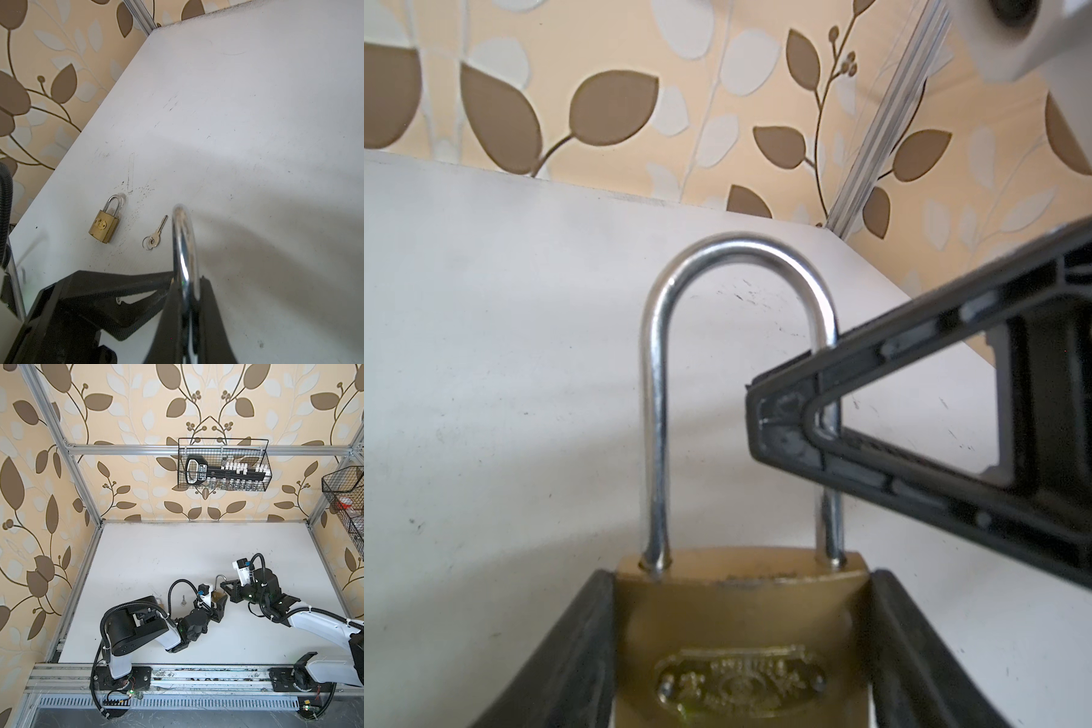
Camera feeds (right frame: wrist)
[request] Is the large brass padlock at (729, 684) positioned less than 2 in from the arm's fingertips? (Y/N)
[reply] Y.
